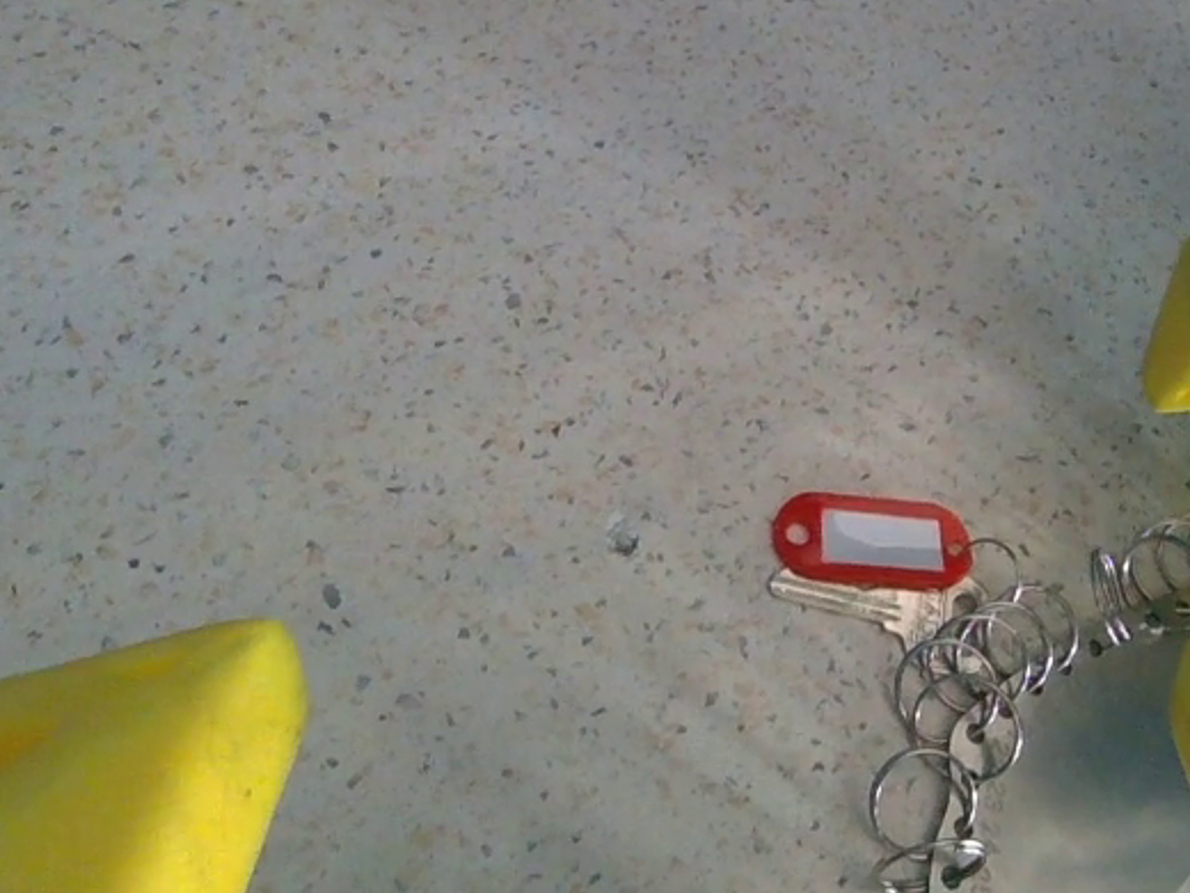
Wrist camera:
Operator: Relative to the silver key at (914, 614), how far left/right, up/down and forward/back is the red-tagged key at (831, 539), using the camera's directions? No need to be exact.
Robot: Left 19 millimeters / up 17 millimeters / forward 5 millimeters
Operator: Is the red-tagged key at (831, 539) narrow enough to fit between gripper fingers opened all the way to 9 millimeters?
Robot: No
